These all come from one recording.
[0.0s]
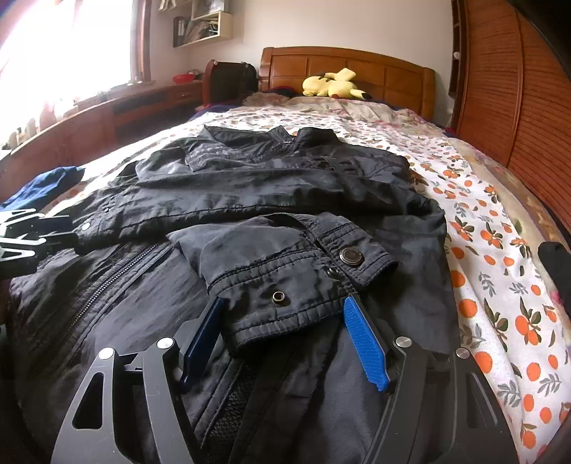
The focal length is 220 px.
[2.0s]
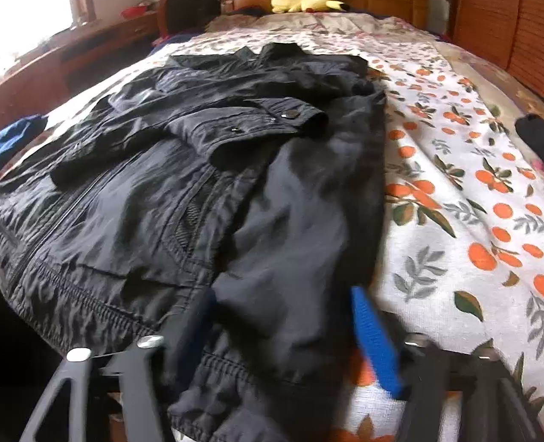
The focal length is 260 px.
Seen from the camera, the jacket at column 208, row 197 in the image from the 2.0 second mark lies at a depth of 17.4cm.
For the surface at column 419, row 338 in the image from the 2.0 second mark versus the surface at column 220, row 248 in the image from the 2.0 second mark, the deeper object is the surface at column 220, row 248 in the image from the 2.0 second mark.
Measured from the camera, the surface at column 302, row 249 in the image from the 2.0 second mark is 13.6cm away.
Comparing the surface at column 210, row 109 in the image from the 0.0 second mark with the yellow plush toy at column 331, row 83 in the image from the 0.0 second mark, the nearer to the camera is the surface at column 210, row 109 in the image from the 0.0 second mark.
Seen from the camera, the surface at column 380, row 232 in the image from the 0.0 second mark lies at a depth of 20.2cm.
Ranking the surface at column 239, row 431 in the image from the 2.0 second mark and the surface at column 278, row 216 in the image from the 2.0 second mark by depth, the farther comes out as the surface at column 278, row 216 in the image from the 2.0 second mark.
